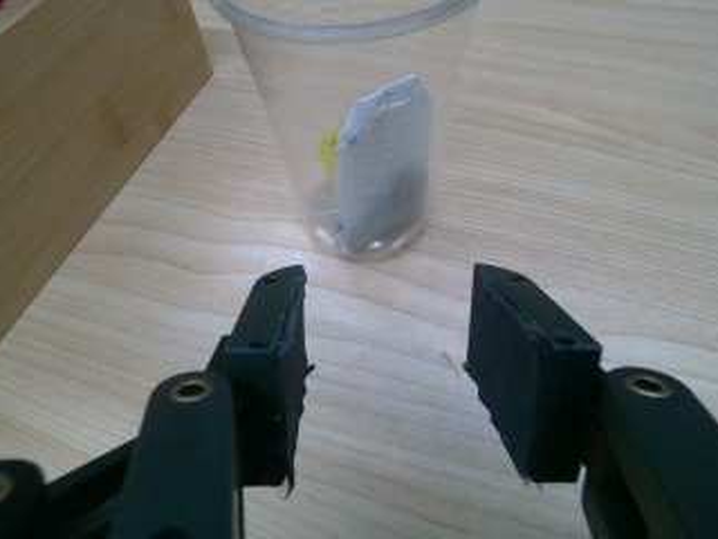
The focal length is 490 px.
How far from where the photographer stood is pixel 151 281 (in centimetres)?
17.9

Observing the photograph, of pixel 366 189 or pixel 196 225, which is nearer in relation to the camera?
pixel 366 189

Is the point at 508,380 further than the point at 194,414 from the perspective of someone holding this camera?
Yes

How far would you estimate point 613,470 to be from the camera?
6.6cm

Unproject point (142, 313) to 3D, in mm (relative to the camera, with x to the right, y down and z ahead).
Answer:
(-77, 16, 172)

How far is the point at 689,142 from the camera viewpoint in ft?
0.67

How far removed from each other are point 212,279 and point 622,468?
148 millimetres

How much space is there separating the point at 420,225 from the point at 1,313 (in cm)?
15.1

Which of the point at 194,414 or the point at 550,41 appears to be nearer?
the point at 194,414

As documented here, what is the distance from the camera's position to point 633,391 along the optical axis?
6.6 cm

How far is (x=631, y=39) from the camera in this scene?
0.813ft

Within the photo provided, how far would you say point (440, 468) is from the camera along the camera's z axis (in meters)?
0.14

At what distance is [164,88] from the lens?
0.22 meters

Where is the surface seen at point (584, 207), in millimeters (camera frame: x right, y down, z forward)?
(87, -24, 189)

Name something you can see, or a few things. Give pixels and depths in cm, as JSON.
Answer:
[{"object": "cup", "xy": [366, 124], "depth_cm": 13.1}]

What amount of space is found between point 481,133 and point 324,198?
93 mm

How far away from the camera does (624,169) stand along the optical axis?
19.9 cm

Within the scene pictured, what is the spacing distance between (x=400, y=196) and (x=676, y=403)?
0.11 metres
